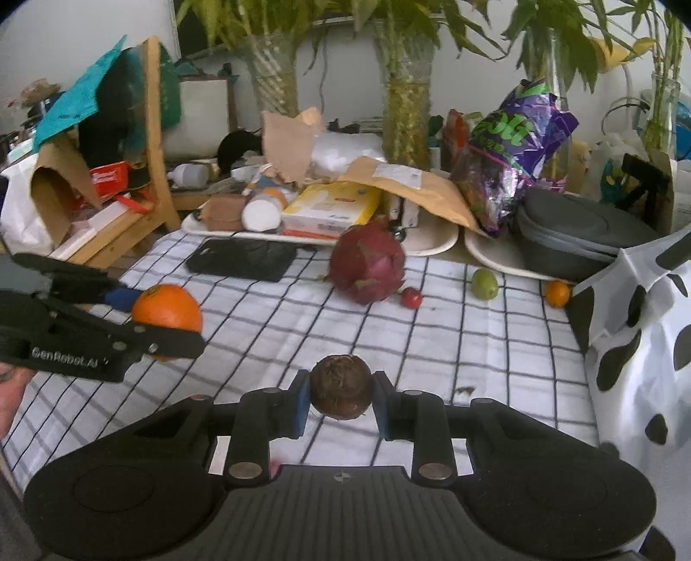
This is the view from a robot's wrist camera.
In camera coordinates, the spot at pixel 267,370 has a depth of 27.3 cm.
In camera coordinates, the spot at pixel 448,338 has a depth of 28.0 cm.
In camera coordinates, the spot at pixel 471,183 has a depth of 36.9 cm.
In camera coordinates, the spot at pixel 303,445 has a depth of 21.9 cm.
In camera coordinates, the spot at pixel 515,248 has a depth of 34.2 cm.
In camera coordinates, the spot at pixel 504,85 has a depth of 68.2 cm.
